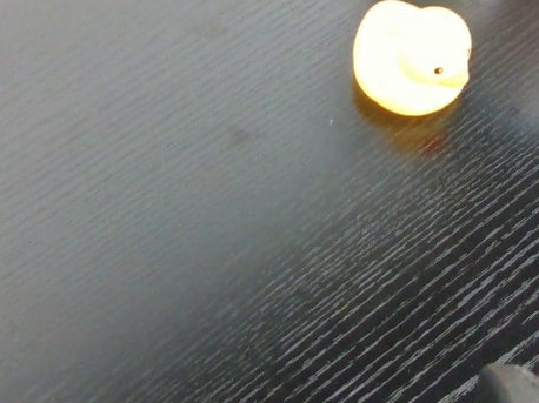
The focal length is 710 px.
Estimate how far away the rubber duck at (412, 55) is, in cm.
28.9
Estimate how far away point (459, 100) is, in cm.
31.1
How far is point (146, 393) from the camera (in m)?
0.271
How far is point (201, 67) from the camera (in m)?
0.331
